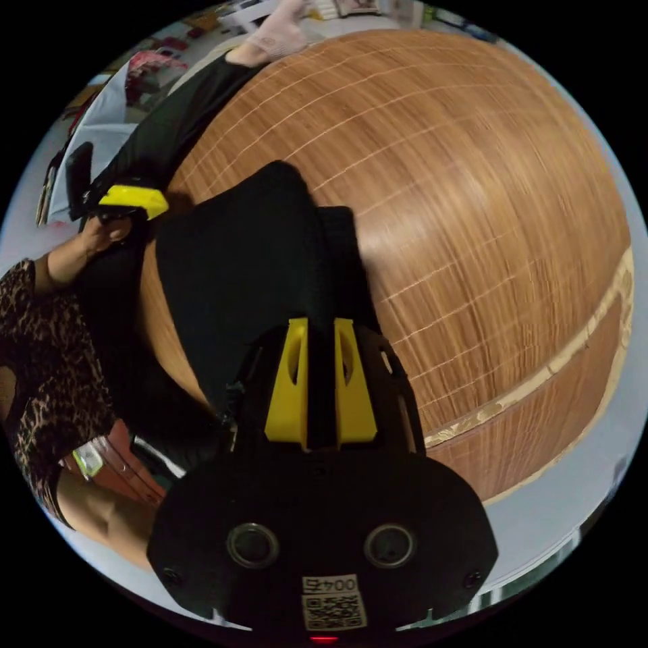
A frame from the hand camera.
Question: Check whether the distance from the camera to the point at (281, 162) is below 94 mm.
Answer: no

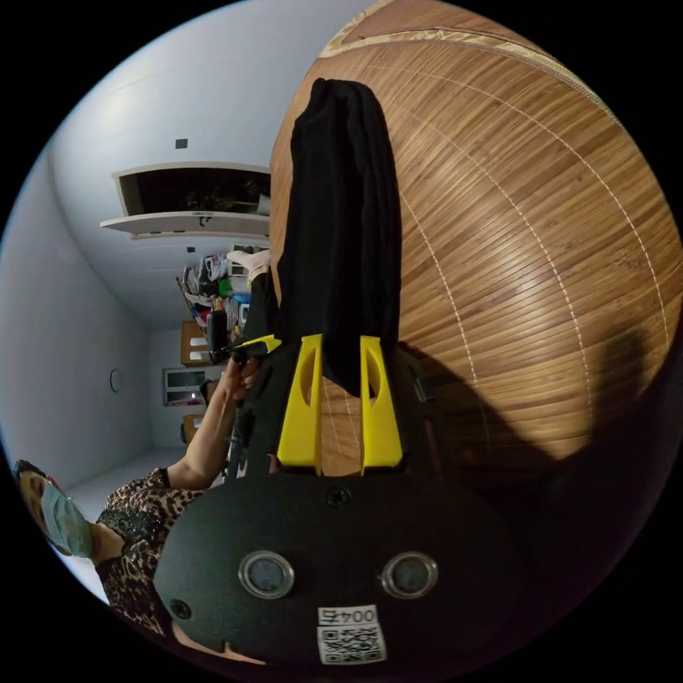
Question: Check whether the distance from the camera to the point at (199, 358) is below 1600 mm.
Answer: no

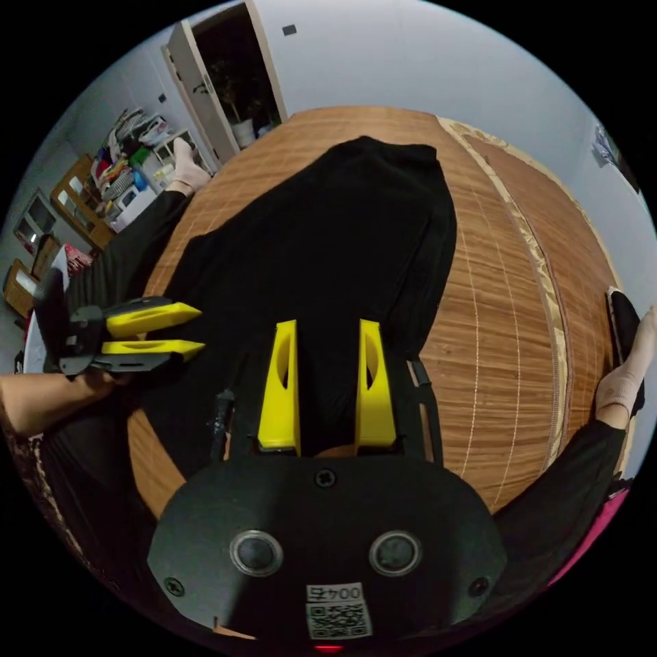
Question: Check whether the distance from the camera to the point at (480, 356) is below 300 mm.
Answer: yes

